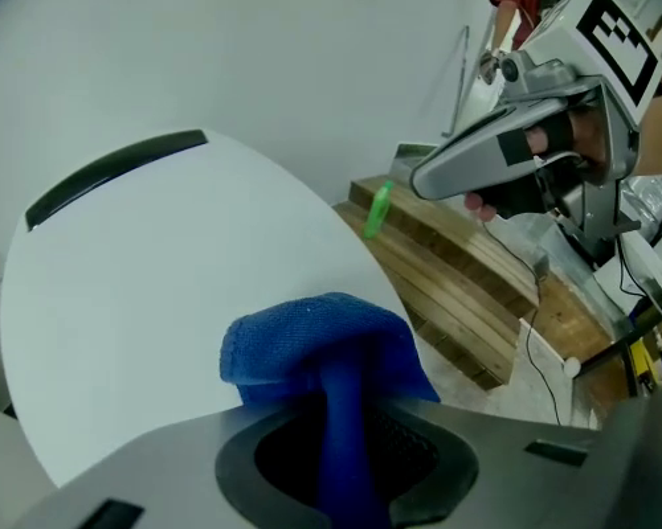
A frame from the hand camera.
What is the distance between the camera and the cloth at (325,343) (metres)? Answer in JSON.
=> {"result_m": 0.090}
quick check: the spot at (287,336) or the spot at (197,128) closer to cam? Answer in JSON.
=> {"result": "spot at (287,336)"}
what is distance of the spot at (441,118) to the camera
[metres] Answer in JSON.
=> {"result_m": 1.144}
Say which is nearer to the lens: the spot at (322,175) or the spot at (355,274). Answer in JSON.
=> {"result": "spot at (355,274)"}
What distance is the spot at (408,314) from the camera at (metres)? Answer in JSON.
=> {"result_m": 0.634}
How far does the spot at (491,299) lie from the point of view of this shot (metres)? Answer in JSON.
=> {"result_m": 0.668}
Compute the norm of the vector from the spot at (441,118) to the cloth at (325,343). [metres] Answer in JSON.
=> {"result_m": 1.689}
